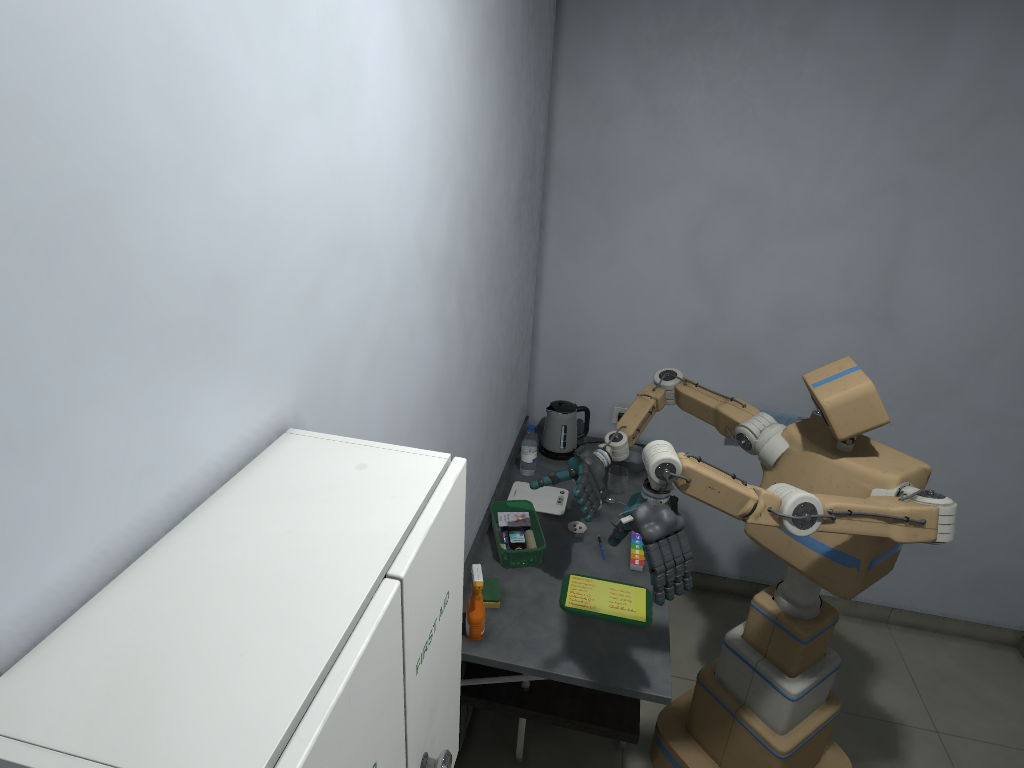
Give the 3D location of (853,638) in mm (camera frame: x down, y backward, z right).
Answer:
(1167, -2742, 1566)

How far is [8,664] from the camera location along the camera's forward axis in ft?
1.35

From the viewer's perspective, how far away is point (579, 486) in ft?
5.36

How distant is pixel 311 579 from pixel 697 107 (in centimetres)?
218.7

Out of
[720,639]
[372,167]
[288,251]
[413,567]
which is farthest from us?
[720,639]

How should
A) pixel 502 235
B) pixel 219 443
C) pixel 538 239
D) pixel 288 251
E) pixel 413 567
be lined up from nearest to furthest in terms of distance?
pixel 413 567 < pixel 219 443 < pixel 288 251 < pixel 502 235 < pixel 538 239

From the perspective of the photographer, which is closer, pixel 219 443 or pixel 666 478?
pixel 219 443

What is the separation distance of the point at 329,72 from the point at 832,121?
6.542 feet

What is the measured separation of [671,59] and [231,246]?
79.50 inches

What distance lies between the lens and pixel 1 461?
387 mm

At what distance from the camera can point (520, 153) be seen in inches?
73.42

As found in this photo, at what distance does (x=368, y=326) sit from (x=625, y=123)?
5.580 ft

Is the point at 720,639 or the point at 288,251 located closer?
the point at 288,251

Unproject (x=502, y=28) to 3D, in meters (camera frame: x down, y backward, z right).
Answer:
(-0.864, -1.454, -0.023)

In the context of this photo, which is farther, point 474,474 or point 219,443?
point 474,474

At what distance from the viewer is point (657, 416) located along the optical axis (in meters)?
2.67

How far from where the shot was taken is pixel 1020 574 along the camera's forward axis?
260.8cm

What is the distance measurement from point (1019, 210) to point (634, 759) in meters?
2.37

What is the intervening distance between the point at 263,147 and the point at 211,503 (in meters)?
0.36

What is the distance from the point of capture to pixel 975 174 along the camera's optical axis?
206.3 centimetres

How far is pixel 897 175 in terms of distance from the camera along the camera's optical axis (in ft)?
6.93

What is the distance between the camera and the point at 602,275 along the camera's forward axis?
246.7cm

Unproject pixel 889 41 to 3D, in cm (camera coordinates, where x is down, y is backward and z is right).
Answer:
(-112.6, -196.7, 124.1)
